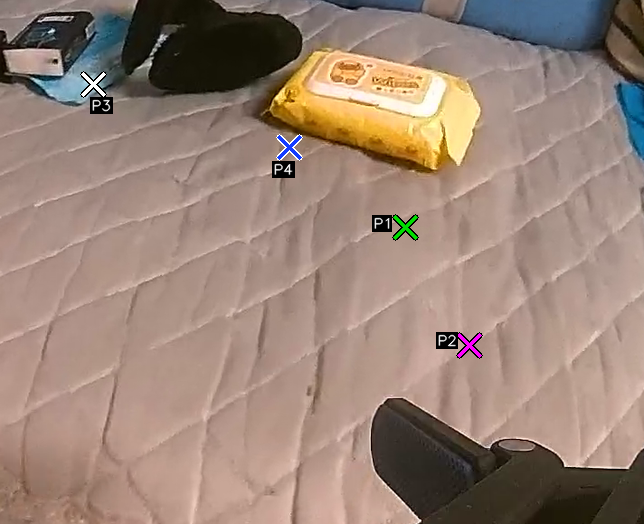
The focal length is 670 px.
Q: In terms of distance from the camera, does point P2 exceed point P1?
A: no
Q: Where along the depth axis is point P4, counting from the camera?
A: 0.465 meters
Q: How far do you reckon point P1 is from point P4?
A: 0.105 meters
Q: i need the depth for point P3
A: 0.473 meters
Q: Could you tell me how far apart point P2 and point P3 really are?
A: 0.326 meters
